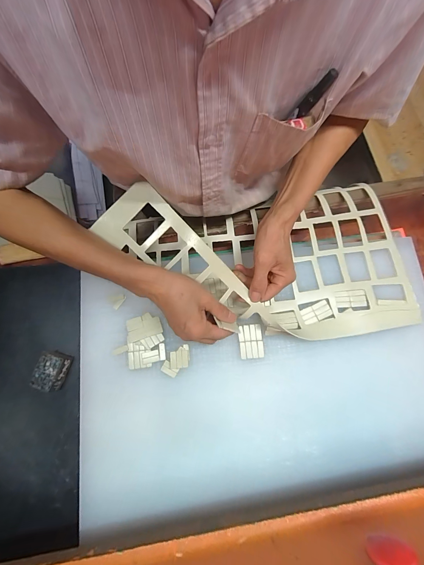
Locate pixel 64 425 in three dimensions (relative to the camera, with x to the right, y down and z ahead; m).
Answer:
(-0.250, 0.243, 0.425)

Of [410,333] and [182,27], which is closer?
[182,27]

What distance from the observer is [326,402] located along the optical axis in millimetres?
413

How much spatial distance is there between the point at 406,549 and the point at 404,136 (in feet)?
3.247

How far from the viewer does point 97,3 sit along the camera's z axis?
0.169 m

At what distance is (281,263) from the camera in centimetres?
35.9

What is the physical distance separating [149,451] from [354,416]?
1.075 ft

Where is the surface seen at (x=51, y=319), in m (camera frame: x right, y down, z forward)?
(-0.303, 0.070, 0.473)

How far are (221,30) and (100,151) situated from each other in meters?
0.159

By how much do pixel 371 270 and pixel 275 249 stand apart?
0.218 m

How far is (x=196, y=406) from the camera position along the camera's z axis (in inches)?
16.08

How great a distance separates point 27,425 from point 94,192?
4.175 ft

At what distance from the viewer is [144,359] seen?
16.20 inches

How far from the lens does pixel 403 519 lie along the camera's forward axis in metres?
0.278

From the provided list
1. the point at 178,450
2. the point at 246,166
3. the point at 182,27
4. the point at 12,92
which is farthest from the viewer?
the point at 178,450

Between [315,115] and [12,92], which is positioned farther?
[315,115]

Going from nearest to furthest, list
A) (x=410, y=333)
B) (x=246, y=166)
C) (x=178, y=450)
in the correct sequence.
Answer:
1. (x=246, y=166)
2. (x=178, y=450)
3. (x=410, y=333)

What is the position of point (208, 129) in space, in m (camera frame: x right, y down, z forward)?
(-0.003, -0.152, 0.250)

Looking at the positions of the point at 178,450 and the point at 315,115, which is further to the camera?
the point at 178,450

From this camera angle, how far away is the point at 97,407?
0.391 metres

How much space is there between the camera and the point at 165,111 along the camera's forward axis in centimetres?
23.6

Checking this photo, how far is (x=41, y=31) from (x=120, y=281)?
23.3 centimetres

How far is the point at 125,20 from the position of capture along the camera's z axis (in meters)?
0.176
